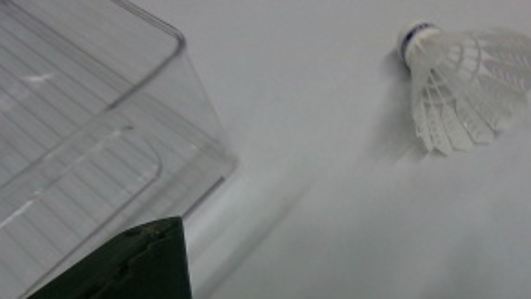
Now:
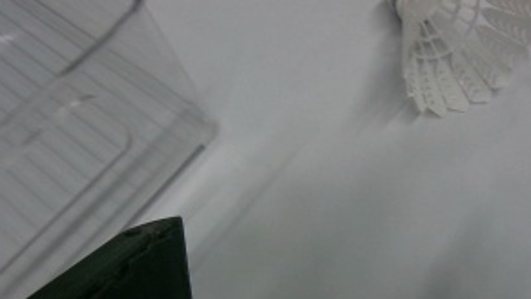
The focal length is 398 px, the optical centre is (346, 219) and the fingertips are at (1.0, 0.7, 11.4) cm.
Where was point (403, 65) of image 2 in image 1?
[412, 107]
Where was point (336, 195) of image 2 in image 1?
[347, 226]
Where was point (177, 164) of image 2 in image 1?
[198, 195]
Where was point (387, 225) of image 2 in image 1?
[395, 254]
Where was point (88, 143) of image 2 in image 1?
[117, 175]
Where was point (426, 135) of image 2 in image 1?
[433, 172]
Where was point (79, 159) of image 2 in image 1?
[107, 190]
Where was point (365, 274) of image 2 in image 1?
out of view
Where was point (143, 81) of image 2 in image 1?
[174, 117]
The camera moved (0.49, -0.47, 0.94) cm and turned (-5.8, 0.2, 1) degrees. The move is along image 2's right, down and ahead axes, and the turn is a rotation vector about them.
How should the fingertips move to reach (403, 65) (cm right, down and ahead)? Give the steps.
Match in image 1: (412, 107)
Lens distortion: small
With the camera's turn undone = (412, 107) rotated by (5.8, -0.2, -1) degrees = (410, 61)
Shift in x = 410 − 403 = 7 px, too small to triangulate
Depth by eye ≈ 18.3 cm
Right of the camera = (x − centre x) × depth ÷ focal length = (403 − 346) × 18.3 ÷ 398 = 2.6 cm
Down from the camera = (y − centre y) × depth ÷ focal length = (65 − 219) × 18.3 ÷ 398 = -7.1 cm
From the fingertips = (right, down, depth) − fingertips = (2.6, -7.1, 18.3) − (1.0, 0.7, 11.4) = (1.6, -7.8, 6.9) cm
Between the fingers? no
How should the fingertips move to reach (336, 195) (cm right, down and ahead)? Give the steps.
Match in image 1: (347, 226)
Lens distortion: small
With the camera's turn undone = (347, 226) rotated by (5.8, -0.2, -1) degrees = (345, 186)
Shift in x = 345 − 336 = 9 px, too small to triangulate
Depth by eye ≈ 18.5 cm
Right of the camera = (x − centre x) × depth ÷ focal length = (336 − 346) × 18.5 ÷ 398 = -0.5 cm
Down from the camera = (y − centre y) × depth ÷ focal length = (195 − 219) × 18.5 ÷ 398 = -1.1 cm
From the fingertips = (right, down, depth) − fingertips = (-0.5, -1.1, 18.5) − (1.0, 0.7, 11.4) = (-1.5, -1.8, 7.1) cm
Between the fingers? no
